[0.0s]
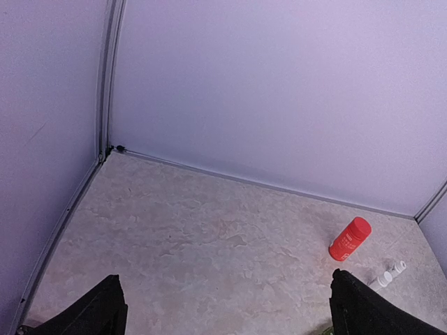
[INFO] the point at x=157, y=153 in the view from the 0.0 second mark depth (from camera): 25 in
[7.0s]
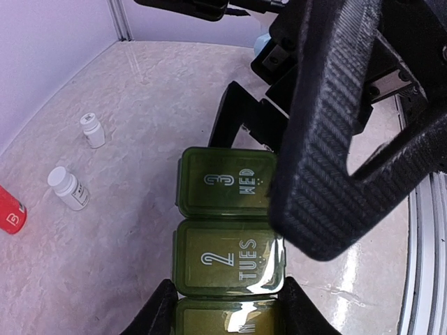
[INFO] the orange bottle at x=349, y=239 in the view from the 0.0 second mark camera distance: 19 in
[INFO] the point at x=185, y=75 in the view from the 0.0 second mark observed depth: 20 in
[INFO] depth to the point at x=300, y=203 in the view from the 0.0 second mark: 26 in
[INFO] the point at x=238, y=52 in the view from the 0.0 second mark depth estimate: 19 in
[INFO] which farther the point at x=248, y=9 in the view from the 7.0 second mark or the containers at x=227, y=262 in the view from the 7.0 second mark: the point at x=248, y=9 in the view from the 7.0 second mark
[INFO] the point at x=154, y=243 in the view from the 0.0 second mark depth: 17 in
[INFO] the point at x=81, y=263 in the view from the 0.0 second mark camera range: 14 in
